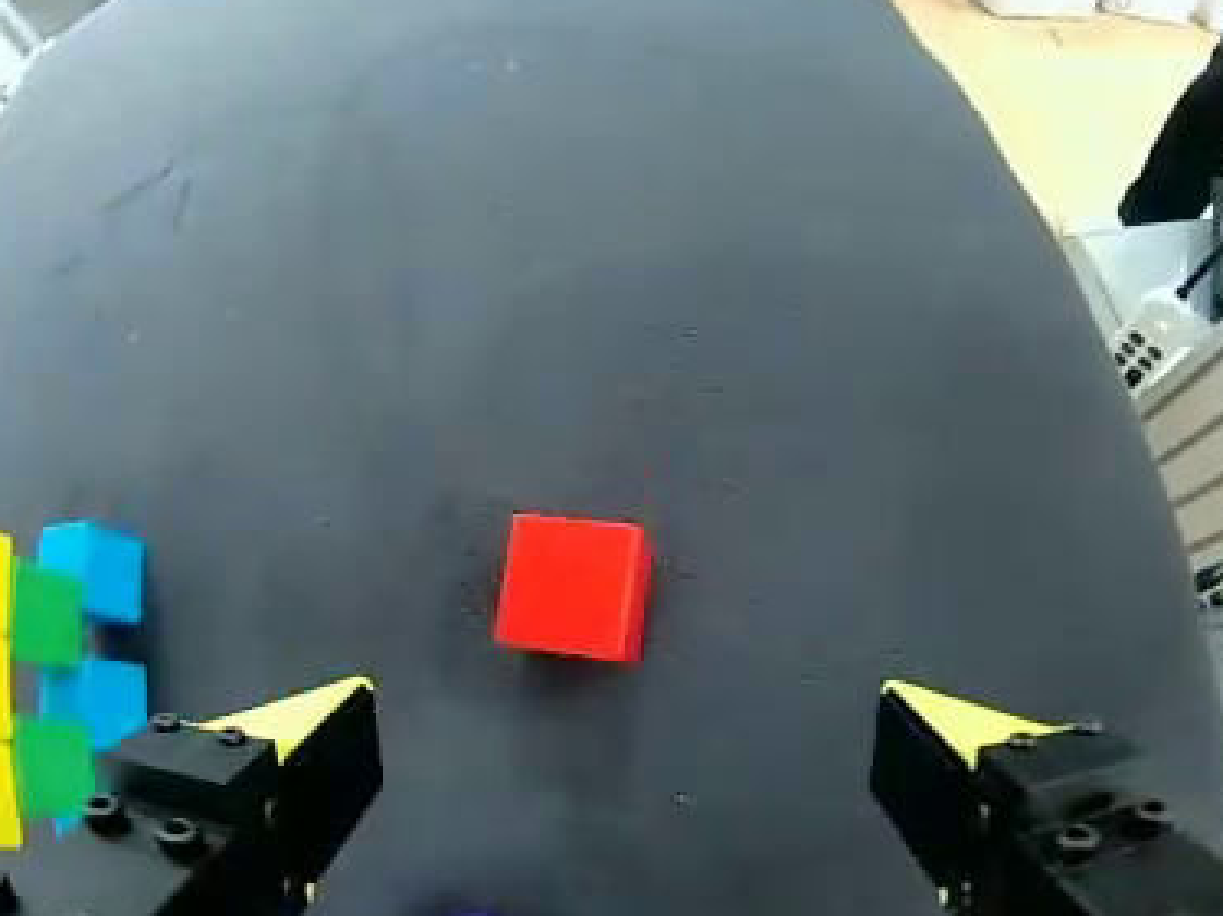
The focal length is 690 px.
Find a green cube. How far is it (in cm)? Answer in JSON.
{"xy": [44, 597], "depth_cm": 14.9}
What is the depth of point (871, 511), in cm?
17.6
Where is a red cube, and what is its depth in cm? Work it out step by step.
Position in the image: (573, 570)
Edges: (504, 578), (647, 596)
Apparent size = sqrt((647 - 504)**2 + (596 - 578)**2) = 144 px
Actual size ~ 3.2 cm
Distance = focal length * actual size / apparent size = 690 * 3.2 / 144 = 15.3 cm
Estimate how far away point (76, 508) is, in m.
0.214
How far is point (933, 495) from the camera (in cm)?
17.5
